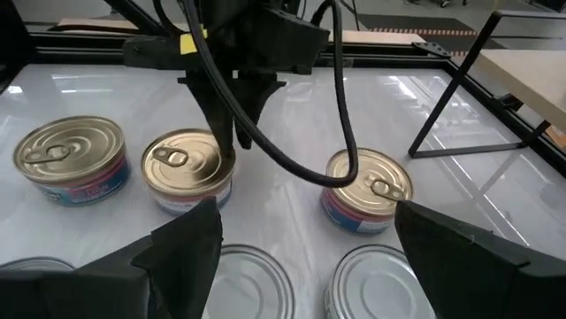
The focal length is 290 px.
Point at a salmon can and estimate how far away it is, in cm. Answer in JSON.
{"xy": [187, 171], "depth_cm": 26.8}
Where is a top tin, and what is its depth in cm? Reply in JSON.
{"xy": [69, 149], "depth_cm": 26.6}
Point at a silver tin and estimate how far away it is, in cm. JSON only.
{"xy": [252, 288], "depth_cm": 20.8}
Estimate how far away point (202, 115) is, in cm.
39.4
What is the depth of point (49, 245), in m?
0.245
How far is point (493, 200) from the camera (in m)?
0.347
